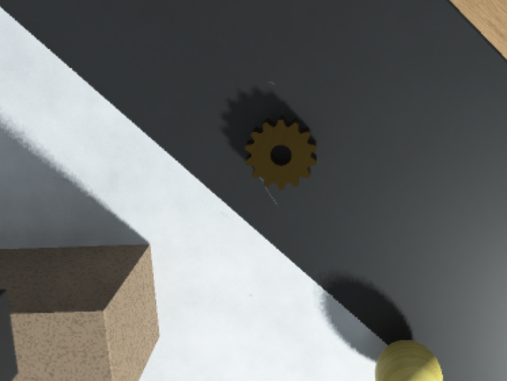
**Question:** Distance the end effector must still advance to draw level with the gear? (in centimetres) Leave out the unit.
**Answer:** 21

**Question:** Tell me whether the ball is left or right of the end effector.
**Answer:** right

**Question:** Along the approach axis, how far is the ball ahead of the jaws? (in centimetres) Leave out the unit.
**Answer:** 18

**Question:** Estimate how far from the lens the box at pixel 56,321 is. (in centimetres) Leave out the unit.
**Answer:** 28

